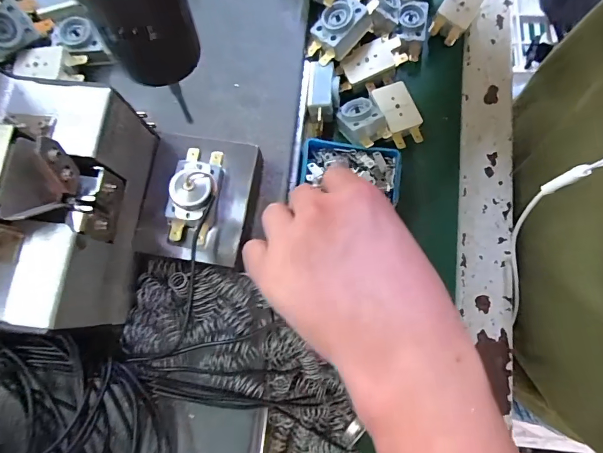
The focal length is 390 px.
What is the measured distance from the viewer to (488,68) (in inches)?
12.65

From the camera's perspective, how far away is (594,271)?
25.7 centimetres

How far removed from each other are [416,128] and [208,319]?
7.98 inches

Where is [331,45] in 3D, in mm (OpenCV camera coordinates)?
(22, -132, 288)

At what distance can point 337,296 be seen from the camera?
171mm

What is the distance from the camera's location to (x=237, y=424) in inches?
9.63

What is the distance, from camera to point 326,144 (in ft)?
0.947

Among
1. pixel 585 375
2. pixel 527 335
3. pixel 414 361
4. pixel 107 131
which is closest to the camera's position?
pixel 414 361

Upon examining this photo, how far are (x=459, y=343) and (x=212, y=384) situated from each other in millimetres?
151

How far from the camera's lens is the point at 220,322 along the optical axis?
247 mm

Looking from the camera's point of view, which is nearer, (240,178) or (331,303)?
(331,303)

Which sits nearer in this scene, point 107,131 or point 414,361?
point 414,361

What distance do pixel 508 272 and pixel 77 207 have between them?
0.927 ft

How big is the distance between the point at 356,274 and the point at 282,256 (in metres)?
0.039

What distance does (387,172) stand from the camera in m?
0.285

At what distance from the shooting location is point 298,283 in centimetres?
18.1

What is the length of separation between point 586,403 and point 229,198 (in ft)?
0.906

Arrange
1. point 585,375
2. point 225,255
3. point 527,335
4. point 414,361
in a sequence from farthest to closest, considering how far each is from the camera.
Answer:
point 527,335, point 585,375, point 225,255, point 414,361

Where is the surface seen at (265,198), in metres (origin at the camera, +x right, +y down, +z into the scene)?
(-0.025, -0.020, 0.273)

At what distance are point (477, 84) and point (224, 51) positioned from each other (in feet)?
0.667

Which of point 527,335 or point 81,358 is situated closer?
point 81,358

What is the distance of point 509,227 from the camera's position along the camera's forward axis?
0.295m

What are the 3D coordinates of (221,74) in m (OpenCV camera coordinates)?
(-0.059, -0.111, 0.289)
